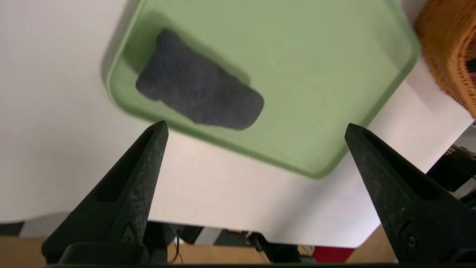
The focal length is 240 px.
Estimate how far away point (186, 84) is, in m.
0.206
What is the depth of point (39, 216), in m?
0.259
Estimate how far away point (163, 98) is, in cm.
20.5
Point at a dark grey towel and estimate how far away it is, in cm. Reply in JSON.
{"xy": [182, 80], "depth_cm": 20.4}
